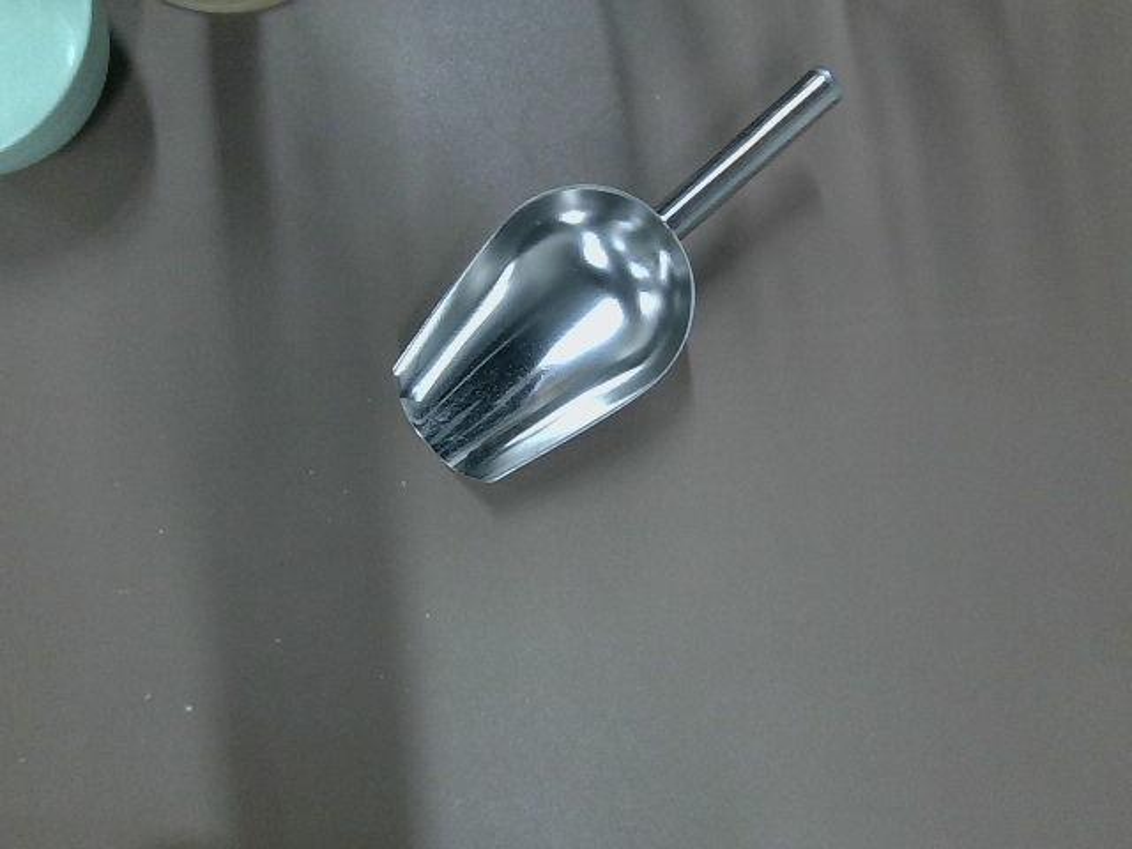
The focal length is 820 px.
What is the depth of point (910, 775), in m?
0.38
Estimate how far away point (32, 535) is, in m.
0.38
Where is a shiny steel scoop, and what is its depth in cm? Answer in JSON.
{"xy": [563, 319], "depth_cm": 36.4}
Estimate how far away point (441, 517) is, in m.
0.38
